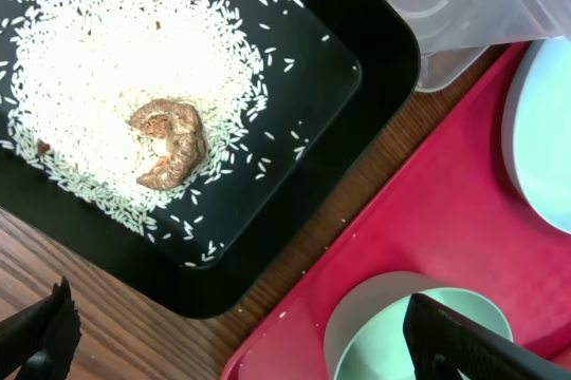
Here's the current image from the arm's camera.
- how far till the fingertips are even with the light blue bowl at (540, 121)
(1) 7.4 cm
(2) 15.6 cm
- 2
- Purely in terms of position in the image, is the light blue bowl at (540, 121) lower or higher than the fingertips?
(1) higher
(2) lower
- 1
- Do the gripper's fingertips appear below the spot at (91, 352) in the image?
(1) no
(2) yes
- 1
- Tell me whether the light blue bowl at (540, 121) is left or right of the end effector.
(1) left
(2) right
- 2
